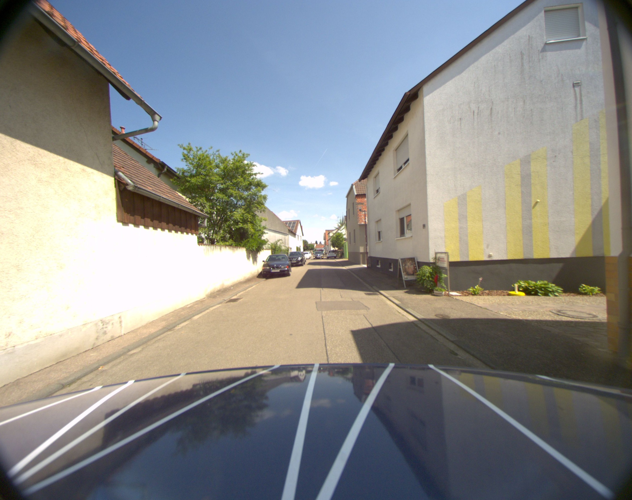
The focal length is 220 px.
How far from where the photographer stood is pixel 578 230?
6.95 metres

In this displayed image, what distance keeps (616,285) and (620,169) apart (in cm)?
147

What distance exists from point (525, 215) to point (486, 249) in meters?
1.58

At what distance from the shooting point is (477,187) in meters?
7.33

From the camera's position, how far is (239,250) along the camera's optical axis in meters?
11.7

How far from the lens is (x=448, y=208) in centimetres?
747

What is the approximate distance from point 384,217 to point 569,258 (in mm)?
7311

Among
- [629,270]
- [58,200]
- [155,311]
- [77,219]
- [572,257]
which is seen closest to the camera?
[629,270]

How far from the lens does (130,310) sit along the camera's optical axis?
4709 millimetres

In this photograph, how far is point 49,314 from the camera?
3250 mm

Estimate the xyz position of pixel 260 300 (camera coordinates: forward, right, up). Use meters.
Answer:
(7.88, -2.03, -1.70)

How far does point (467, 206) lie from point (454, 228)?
2.77ft

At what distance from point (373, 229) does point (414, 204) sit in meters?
6.71

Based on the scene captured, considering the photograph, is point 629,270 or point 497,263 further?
point 497,263

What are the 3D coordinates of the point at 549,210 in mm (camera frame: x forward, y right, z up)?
(7041, 7364, 1344)

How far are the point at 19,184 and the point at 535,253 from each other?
11820 millimetres

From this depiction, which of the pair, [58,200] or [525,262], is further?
[525,262]

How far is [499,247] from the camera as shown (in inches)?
287

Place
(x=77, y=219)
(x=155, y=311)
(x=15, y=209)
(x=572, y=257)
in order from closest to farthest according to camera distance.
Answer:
(x=15, y=209) < (x=77, y=219) < (x=155, y=311) < (x=572, y=257)

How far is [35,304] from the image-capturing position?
3.12 m

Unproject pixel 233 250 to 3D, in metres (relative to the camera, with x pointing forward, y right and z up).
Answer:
(10.88, -4.10, 0.08)

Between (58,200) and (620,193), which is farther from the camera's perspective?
(58,200)

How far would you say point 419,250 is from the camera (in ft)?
27.2
